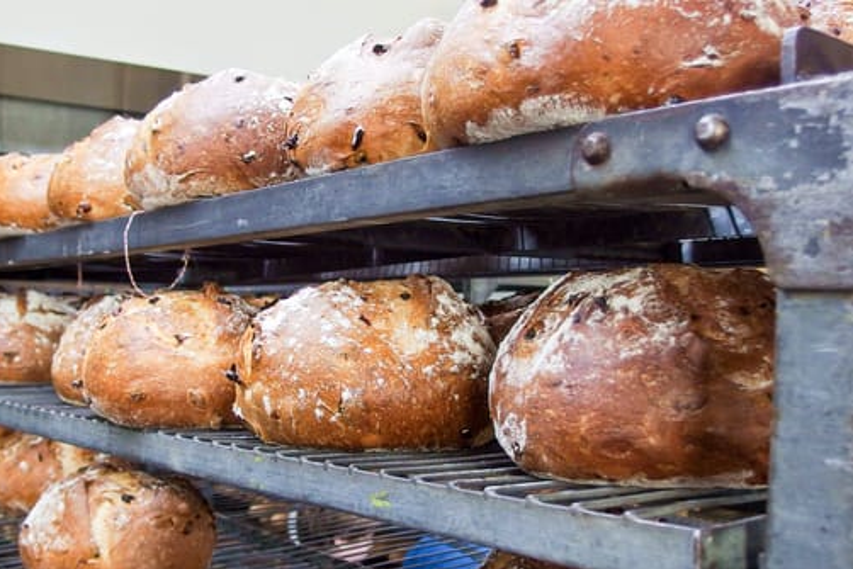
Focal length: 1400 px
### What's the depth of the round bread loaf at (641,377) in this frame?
114.3 centimetres

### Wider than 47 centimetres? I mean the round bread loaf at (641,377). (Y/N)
N

